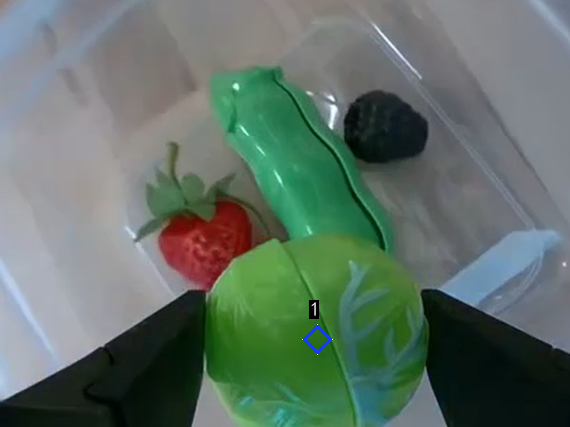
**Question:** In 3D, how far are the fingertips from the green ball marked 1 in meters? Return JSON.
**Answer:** {"result_m": 0.019}

